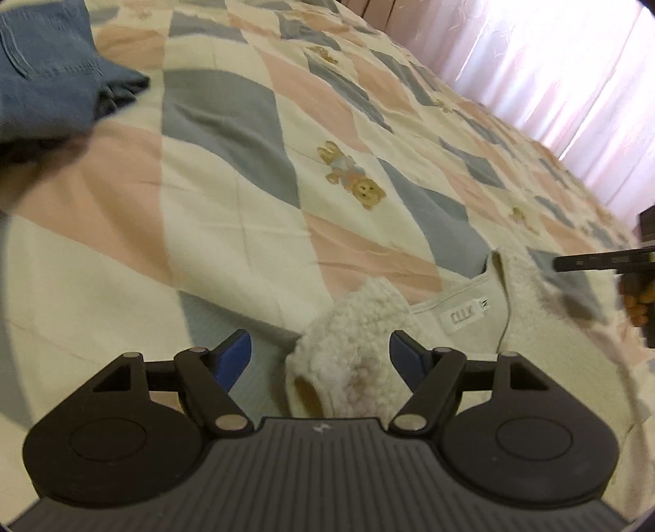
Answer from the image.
Let me know the depth of the spot at x=290, y=448. 5.3 centimetres
distance the spot at x=386, y=142 and the spot at x=290, y=448 39.6 centimetres
Estimate how far from the lens the spot at x=470, y=335 is. 23.7 centimetres
Of the spot at x=116, y=392 and the spot at x=326, y=243, which is a longer way from the camera? The spot at x=326, y=243
